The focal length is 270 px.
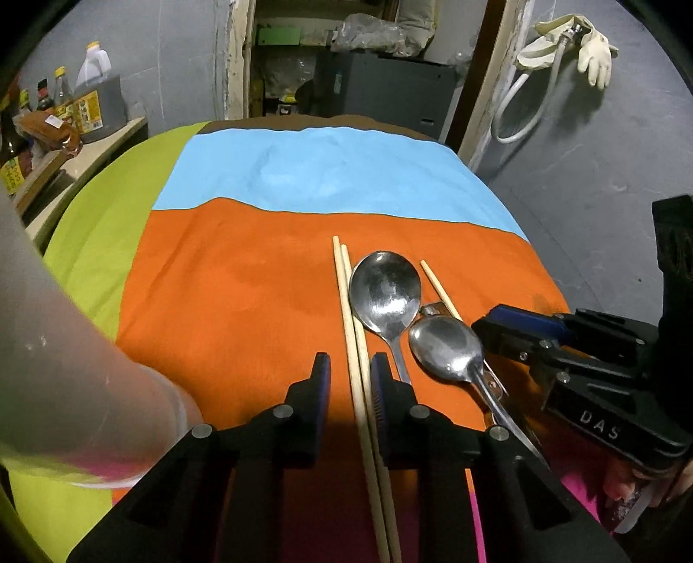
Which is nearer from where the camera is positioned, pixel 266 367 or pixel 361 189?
pixel 266 367

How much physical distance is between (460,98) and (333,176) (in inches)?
31.77

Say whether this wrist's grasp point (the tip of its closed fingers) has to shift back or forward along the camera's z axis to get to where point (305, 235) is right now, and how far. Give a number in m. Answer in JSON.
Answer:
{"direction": "forward", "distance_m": 0.043}

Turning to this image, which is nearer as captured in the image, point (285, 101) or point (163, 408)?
point (163, 408)

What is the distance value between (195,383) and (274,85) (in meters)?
1.87

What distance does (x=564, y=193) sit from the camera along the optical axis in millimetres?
521

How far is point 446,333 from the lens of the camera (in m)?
0.13

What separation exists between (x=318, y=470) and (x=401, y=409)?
5.1 centimetres

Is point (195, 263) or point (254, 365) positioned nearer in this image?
point (254, 365)

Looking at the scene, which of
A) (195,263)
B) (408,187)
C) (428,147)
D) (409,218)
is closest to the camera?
(195,263)

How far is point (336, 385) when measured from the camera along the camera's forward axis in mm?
122

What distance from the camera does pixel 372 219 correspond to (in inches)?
7.65

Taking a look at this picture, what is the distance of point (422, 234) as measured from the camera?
19.4cm

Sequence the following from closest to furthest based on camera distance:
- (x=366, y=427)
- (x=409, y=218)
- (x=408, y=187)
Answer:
(x=366, y=427), (x=409, y=218), (x=408, y=187)

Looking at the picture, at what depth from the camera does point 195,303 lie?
13.0cm

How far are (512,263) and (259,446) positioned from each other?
0.732ft

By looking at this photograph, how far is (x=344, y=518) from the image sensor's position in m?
0.08

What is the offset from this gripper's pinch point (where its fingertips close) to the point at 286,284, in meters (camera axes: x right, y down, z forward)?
(-0.034, -0.039, 0.018)

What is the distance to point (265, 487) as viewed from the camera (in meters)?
0.05

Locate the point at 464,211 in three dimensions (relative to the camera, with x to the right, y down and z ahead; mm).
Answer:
(107, -75, 222)

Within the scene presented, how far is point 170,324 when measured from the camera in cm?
12.0

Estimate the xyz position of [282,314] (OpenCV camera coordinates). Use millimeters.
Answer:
(-35, 12, 138)

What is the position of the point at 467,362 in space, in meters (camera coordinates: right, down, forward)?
(0.061, 0.036, 0.122)

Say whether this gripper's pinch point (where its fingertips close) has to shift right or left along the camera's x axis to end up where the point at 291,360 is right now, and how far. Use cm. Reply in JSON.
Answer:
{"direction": "left", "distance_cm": 2.7}

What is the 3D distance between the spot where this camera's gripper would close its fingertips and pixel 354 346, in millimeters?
8

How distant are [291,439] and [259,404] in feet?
0.15

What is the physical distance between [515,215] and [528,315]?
785 mm
